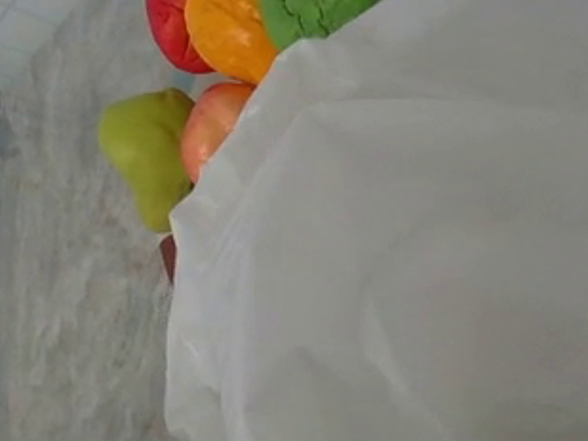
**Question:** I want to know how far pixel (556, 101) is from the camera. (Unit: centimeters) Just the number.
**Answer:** 21.9

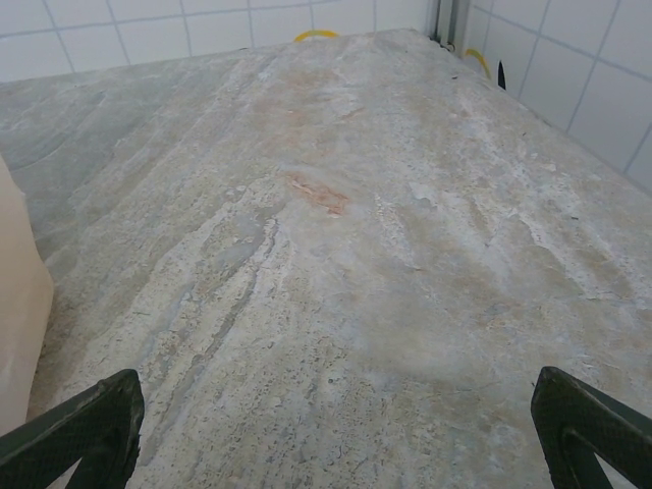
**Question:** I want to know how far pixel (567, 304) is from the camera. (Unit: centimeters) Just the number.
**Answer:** 17.3

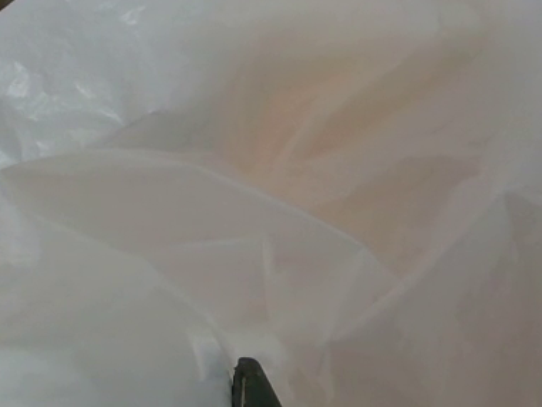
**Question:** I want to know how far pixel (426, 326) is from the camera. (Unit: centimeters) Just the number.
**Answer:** 19.8

